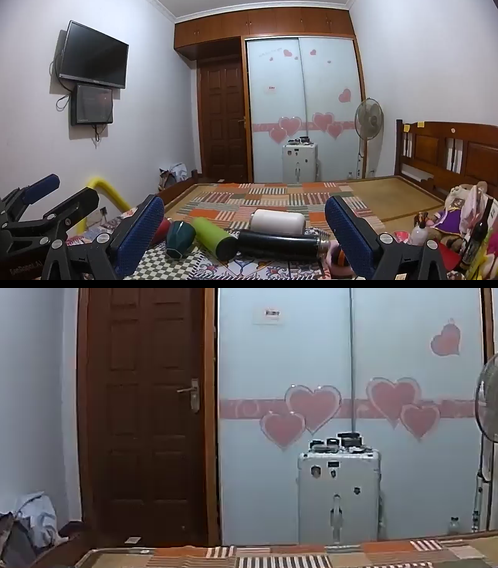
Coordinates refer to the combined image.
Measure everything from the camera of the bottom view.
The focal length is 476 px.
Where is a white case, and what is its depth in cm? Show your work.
Location: (339, 493)
Edges: (298, 496), (379, 496)
Size in pixels = 379 - 298 = 81 px
True size ~ 36.0 cm
Distance from the camera = focal length * true size / size in pixels = 476 * 36.0 / 81 = 211.6 cm
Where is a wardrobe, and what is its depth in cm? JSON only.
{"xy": [343, 324], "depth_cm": 242.3}
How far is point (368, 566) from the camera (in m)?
1.400
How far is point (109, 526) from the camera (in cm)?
291.6
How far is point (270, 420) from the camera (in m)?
2.421
